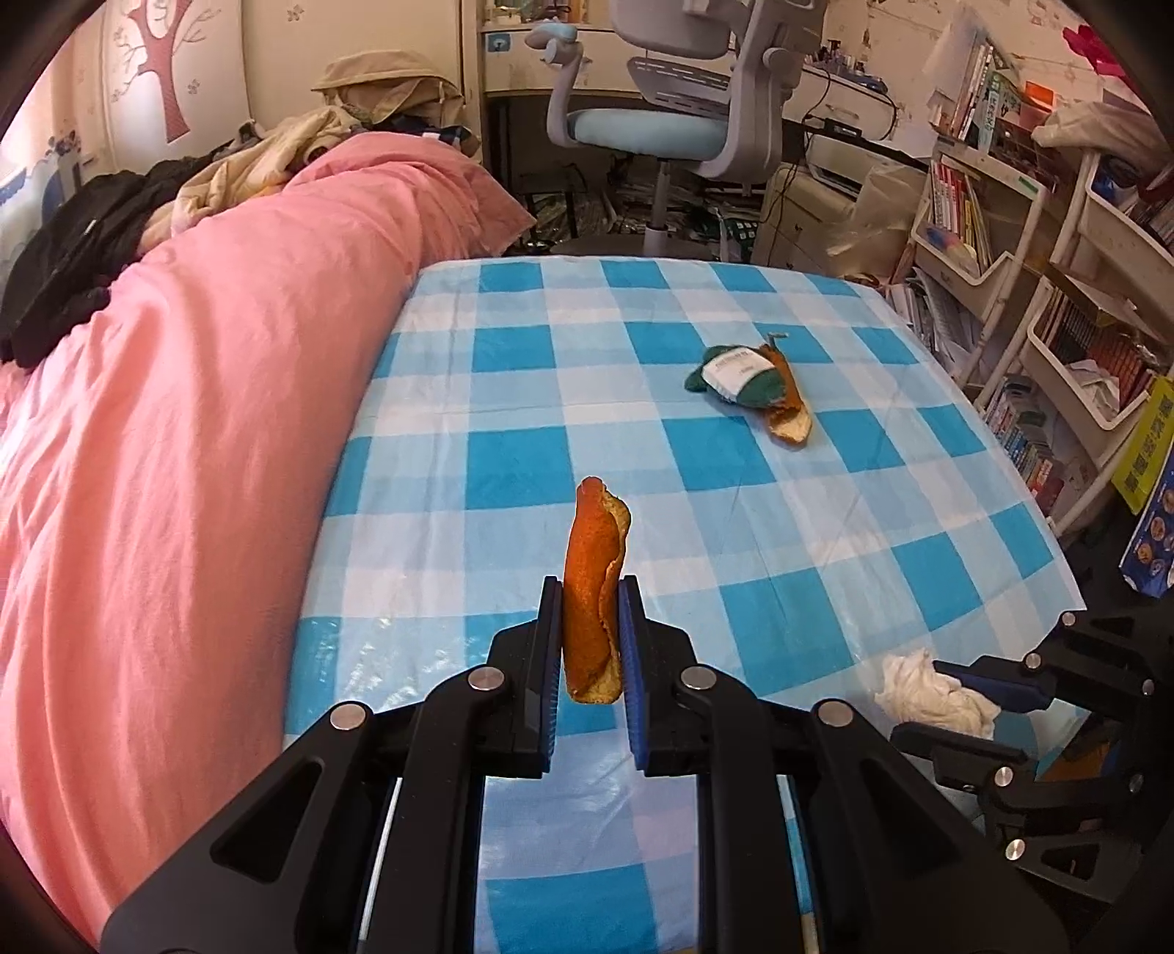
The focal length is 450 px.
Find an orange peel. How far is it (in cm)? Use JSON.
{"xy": [593, 588], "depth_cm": 11.7}
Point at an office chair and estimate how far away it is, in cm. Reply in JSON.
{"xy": [676, 125], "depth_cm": 53.4}
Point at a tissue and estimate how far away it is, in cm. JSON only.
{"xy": [932, 694], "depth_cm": 10.8}
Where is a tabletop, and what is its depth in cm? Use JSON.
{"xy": [734, 470], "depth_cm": 24.3}
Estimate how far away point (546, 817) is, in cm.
12.9
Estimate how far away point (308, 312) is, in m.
0.262
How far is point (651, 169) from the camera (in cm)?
131.4
